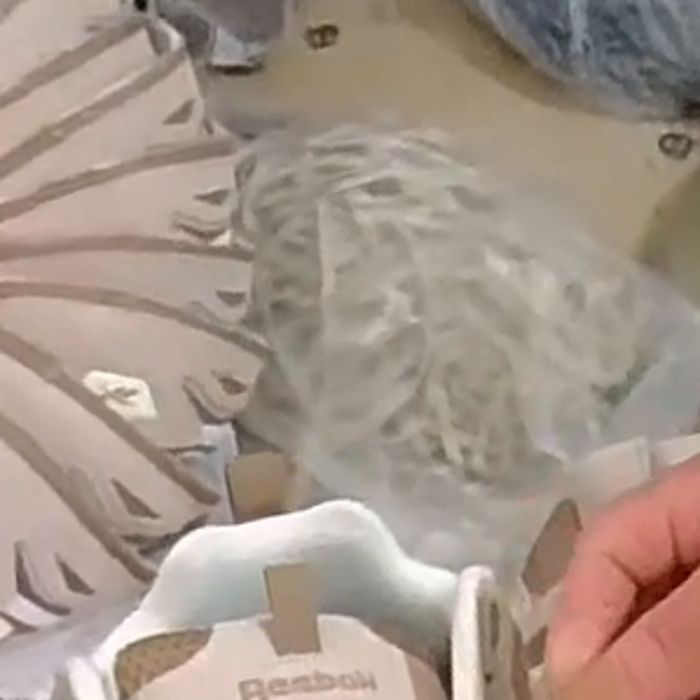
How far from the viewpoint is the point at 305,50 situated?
3.018 feet

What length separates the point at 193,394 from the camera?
0.634 meters

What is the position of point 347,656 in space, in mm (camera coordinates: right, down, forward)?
(-1, 75, 322)

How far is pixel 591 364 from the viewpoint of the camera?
742 mm

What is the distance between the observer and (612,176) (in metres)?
0.857

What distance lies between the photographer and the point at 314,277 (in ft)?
2.459

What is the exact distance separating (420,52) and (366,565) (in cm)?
61.7

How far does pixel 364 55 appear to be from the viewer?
0.932m

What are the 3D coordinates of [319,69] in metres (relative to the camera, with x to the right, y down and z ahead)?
(-0.019, -0.186, 0.920)

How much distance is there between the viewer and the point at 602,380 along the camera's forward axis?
742mm

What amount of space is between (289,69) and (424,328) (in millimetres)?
255

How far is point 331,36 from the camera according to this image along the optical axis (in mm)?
912

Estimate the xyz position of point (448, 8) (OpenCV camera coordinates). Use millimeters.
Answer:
(69, -232, 938)

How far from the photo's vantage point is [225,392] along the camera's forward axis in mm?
647
